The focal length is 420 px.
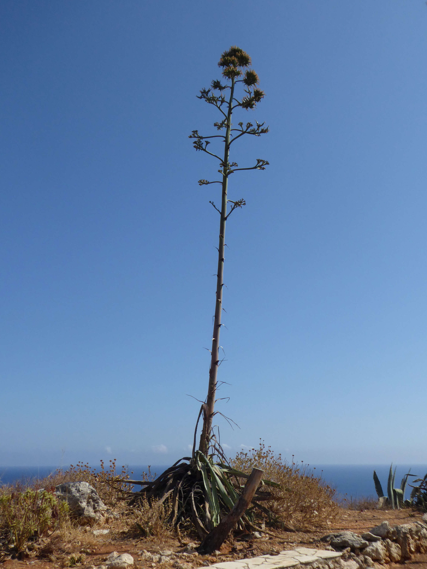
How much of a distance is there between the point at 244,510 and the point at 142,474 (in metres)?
3.53

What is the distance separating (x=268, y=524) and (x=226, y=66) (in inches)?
328

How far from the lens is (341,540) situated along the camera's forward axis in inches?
215

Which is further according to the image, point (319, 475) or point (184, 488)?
point (319, 475)

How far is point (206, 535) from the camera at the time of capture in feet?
17.6

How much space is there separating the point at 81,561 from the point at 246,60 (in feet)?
28.6

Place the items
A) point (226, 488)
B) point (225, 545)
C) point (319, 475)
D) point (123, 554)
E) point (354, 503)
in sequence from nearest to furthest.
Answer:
point (123, 554) → point (225, 545) → point (226, 488) → point (319, 475) → point (354, 503)

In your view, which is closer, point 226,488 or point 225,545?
point 225,545

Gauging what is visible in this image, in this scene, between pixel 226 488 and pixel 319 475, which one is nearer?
pixel 226 488

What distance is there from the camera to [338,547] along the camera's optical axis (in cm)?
541

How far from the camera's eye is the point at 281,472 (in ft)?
24.7

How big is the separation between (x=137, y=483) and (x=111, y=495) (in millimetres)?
616

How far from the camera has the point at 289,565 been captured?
173 inches

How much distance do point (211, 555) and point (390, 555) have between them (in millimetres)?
2639

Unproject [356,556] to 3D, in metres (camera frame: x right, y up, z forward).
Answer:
(1.76, -3.34, 5.21)

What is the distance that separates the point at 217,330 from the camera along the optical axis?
7.61 m

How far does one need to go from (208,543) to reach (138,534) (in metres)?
1.03

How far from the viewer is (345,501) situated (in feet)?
33.0

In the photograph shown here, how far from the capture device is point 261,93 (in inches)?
329

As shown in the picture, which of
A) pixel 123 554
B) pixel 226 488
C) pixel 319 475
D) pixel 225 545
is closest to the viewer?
pixel 123 554

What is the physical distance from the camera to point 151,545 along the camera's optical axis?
16.5 ft

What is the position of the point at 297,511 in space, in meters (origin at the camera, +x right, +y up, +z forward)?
(1.39, -3.76, 7.02)

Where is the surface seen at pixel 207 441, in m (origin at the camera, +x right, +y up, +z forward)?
(-0.10, -2.57, 6.93)
